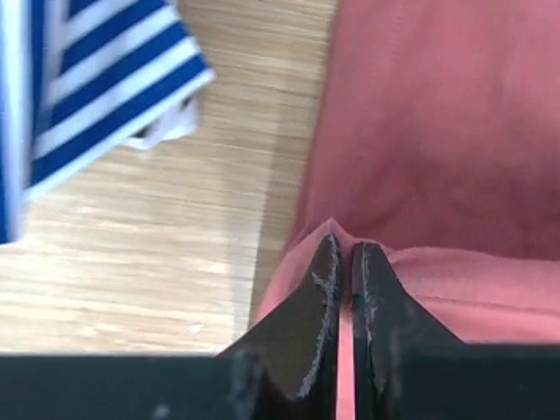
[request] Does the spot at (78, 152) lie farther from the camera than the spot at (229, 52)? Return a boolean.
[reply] False
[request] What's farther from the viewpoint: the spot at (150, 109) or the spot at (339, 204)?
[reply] The spot at (339, 204)
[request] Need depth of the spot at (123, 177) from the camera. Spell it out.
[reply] Two hundred thirty-six millimetres
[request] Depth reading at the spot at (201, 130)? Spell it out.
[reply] Two hundred thirty millimetres
